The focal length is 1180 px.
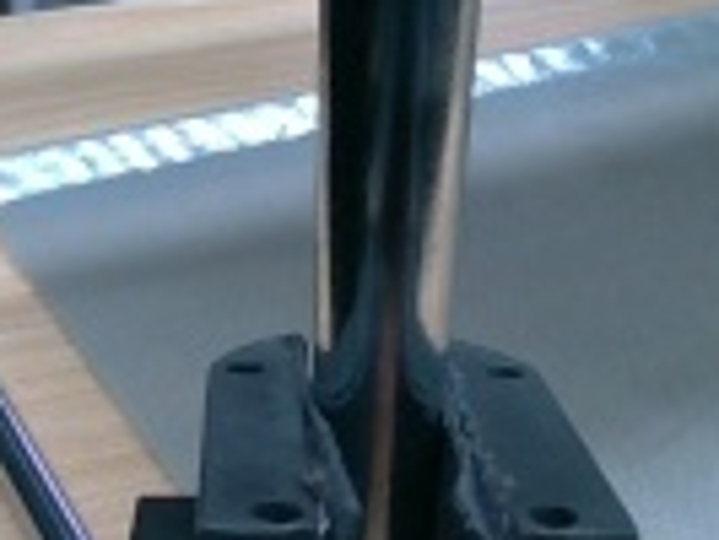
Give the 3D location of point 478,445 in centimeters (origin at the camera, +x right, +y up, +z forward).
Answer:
(0.9, -1.3, 8.7)

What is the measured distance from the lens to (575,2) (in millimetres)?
529

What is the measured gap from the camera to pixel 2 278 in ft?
0.983

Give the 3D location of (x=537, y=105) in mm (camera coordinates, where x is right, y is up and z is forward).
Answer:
(60, 56, 419)

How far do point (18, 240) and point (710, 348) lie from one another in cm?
18.0

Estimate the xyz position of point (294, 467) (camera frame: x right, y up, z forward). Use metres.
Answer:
(-0.005, -0.014, 0.084)

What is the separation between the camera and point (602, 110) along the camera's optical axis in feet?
1.367

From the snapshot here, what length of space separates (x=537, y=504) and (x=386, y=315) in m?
0.017

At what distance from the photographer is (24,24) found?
488mm

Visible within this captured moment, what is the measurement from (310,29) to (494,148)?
136 millimetres

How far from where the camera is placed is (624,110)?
417mm

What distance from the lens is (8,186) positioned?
344mm

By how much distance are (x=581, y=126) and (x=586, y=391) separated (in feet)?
0.516

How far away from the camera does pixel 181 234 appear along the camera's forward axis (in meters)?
0.325

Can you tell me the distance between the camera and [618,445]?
0.813 ft

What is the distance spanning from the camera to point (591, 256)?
1.053 ft
